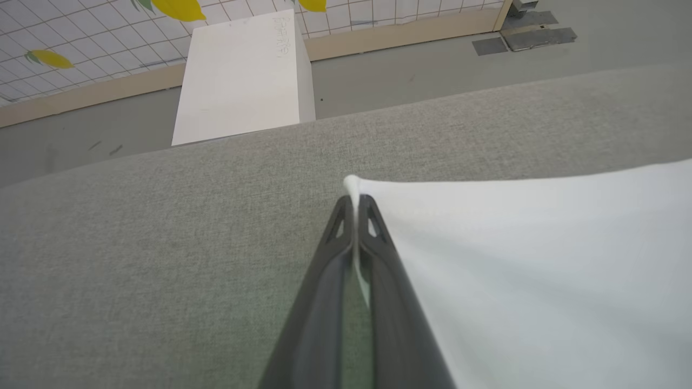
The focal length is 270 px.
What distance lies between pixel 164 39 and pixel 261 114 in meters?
0.347

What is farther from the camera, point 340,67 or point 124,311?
point 340,67

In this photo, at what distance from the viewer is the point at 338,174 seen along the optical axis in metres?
0.145

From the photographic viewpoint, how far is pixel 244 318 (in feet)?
0.388

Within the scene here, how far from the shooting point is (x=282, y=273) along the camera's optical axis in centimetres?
12.5

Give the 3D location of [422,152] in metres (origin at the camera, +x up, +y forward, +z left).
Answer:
(0.019, 0.146, -0.042)

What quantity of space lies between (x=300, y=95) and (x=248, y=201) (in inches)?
14.94

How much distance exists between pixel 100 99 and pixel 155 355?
880 millimetres

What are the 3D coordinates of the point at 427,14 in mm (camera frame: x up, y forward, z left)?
(384, 584, -182)

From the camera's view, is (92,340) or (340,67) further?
(340,67)

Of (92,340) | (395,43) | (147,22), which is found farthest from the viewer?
(395,43)

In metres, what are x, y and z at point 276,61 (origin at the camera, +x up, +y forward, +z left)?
(0.231, 0.490, 0.129)

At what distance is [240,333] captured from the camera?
116mm

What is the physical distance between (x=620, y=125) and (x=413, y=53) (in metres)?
0.595

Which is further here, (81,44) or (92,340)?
(81,44)

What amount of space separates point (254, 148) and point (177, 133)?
0.378 m

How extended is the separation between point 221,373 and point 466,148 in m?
0.159

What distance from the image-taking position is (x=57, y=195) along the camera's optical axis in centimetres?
17.0

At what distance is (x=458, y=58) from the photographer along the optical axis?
24.84 inches

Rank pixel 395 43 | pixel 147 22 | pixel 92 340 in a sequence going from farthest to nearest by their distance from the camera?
pixel 395 43 → pixel 147 22 → pixel 92 340

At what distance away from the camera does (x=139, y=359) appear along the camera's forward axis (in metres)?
0.117

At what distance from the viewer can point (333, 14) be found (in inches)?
22.16

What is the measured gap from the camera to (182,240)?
0.139 m
